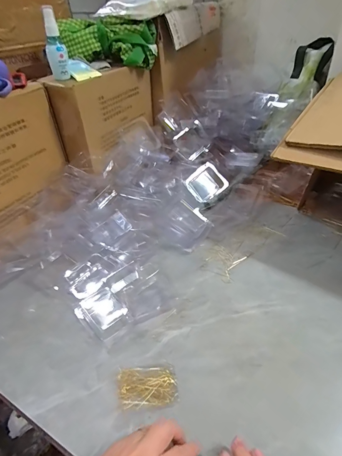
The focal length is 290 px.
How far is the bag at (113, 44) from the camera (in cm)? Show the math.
Edge pixels: (60, 38), (156, 44)
Actual size ≈ 22.2 cm
Size in the image = √((156 − 60)² + (44 − 38)²) = 96 px
Distance = focal length × actual size / size in the image = 290 × 22.2 / 96 = 67.1 cm
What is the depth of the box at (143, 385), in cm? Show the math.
Edge pixels: (117, 387), (177, 387)
Actual size ≈ 7.7 cm
Size in the image = 177 − 117 = 60 px
Distance = focal length × actual size / size in the image = 290 × 7.7 / 60 = 37.2 cm
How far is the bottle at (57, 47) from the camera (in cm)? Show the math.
Edge pixels: (45, 5), (64, 80)
Actual size ≈ 15.2 cm
Size in the image = √((64 − 45)² + (80 − 5)²) = 77 px
Distance = focal length × actual size / size in the image = 290 × 15.2 / 77 = 57.2 cm
